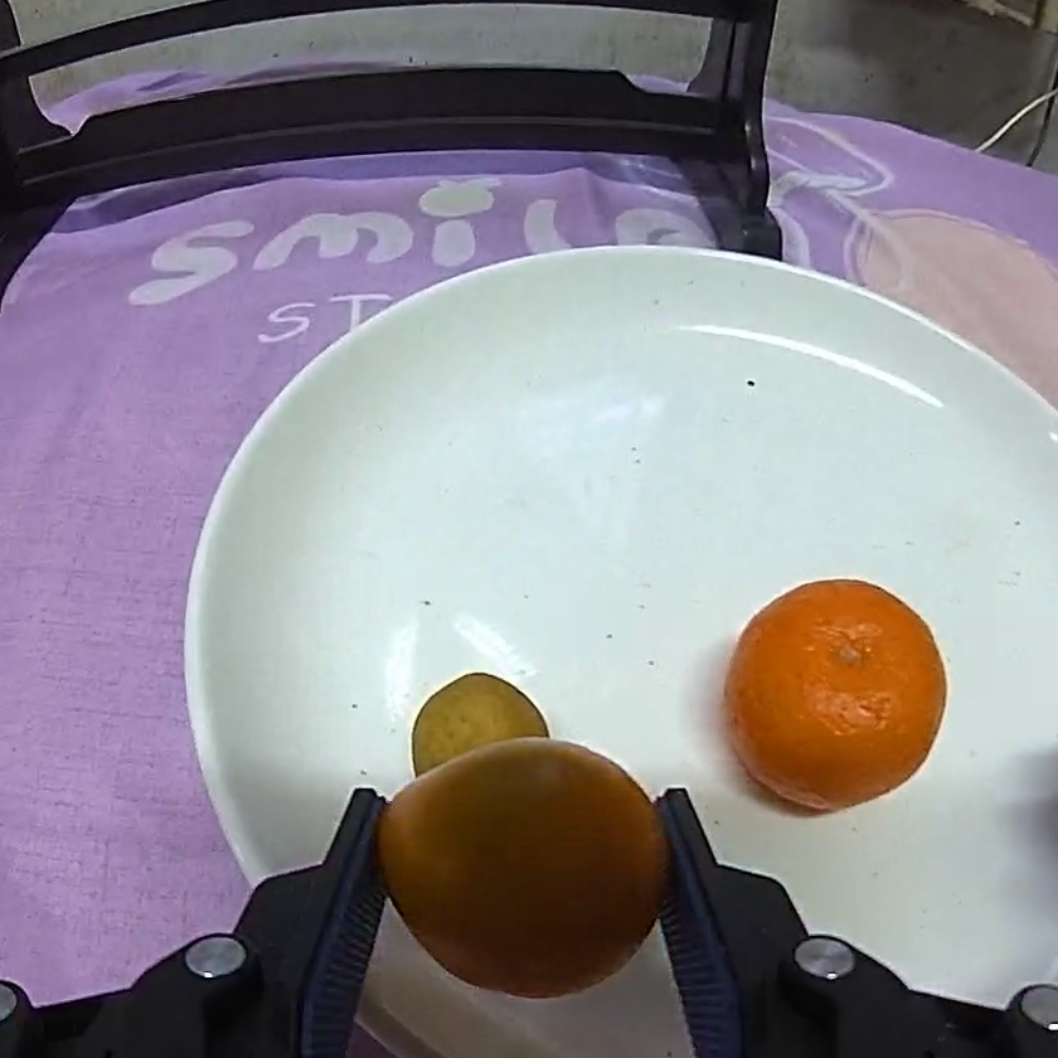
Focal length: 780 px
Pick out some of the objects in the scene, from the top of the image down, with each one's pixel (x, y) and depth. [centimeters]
1. small orange fruit: [835, 689]; 13.5 cm
2. green-yellow fruit: [472, 711]; 14.1 cm
3. small orange fruit: [525, 867]; 9.3 cm

